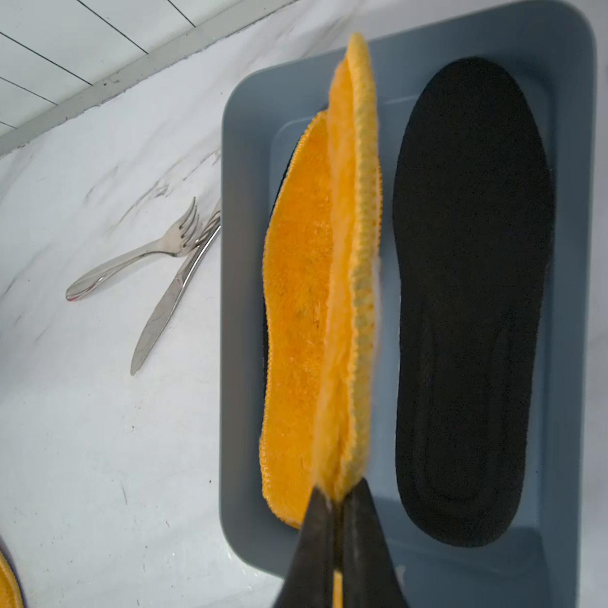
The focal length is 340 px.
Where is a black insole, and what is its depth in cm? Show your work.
Pixel: (473, 207)
Opposite edges: (401, 302), (541, 302)
Apparent size = 541 − 401 = 140 px
Physical size ≈ 6.9 cm
Depth = focal length × physical size ÷ apparent size = 340 × 6.9 ÷ 140 = 16.8 cm
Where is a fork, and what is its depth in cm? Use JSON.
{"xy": [176, 243], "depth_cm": 27.3}
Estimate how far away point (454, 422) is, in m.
0.18
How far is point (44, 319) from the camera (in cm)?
34.2
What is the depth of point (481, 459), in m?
0.18
